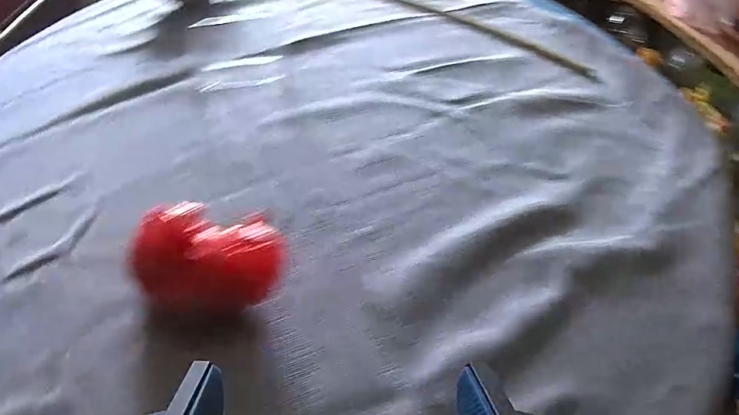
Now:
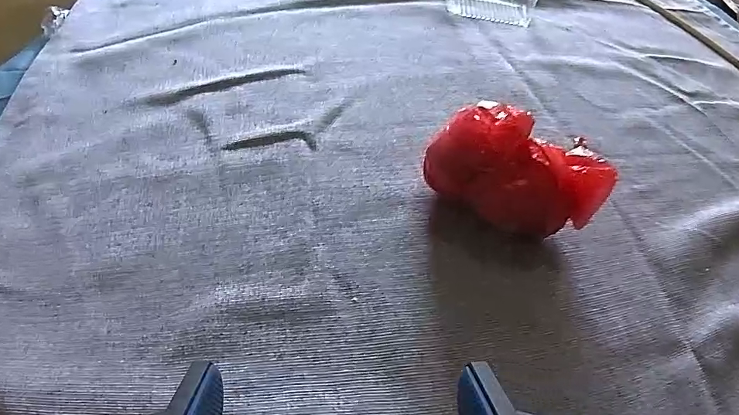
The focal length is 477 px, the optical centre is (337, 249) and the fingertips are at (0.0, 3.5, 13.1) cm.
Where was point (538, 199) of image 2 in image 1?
[206, 289]
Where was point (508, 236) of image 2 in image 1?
[208, 320]
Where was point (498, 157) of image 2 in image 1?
[169, 257]
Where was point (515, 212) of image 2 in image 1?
[194, 302]
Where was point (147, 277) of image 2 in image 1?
out of view
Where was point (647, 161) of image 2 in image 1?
[377, 199]
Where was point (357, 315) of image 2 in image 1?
[93, 411]
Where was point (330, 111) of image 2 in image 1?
[80, 227]
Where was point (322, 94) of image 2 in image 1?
[79, 210]
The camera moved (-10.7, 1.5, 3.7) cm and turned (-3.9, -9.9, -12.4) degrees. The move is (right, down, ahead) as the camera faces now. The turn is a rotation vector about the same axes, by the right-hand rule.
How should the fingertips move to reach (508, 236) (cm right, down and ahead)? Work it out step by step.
In image 1: (208, 320)
Lens distortion: small
Without the rotation = (208, 320) rotated by (3.9, 9.9, 12.4) degrees = (285, 266)
Parallax in x = 285 - 508 = -223 px
Pixels from centre = 285 - 337 = -52 px
Depth = (focal length * move right - pixels from centre * move ahead) / parallax = (477 * (-10.7) - (-52) * 3.7) / (-223) = (-5103.9 - (-192.4)) / (-223) = -4911.5 / (-223) = 22.0 cm
Right of the camera ≈ 8.3 cm
Down from the camera ≈ -0.6 cm
Offset = (right, down, depth) - fingertips = (8.3, -0.6, 22.0) - (0.0, 3.5, 13.1) = (8.3, -4.1, 8.9) cm
Would closing now pinch that exact spot? no
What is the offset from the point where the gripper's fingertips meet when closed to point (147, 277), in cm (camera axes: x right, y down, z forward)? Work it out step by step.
In image 1: out of view, so can't triangulate
Estimated depth ≈ 20.8 cm
Right of the camera ≈ -8.8 cm
Down from the camera ≈ 1.3 cm
Offset = (right, down, depth) - fingertips = (-8.8, 1.3, 20.8) - (0.0, 3.5, 13.1) = (-8.8, -2.2, 7.7) cm
Would closing now pinch that exact spot? no
